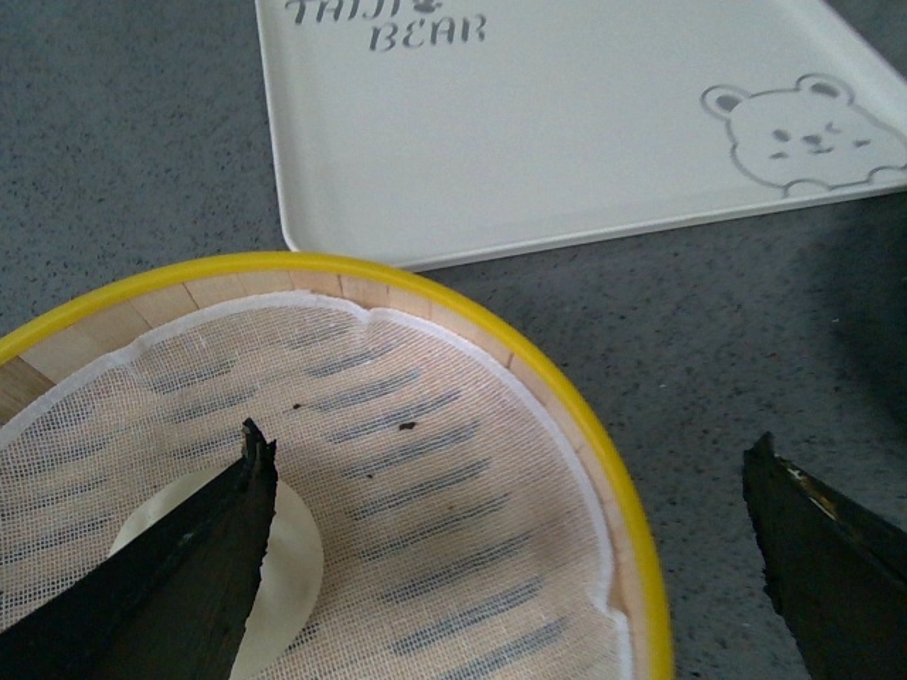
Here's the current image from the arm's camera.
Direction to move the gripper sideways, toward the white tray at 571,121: right.
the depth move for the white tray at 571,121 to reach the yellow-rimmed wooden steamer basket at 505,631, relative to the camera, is closer
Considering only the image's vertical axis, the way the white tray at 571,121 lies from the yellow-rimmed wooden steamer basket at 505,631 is up.
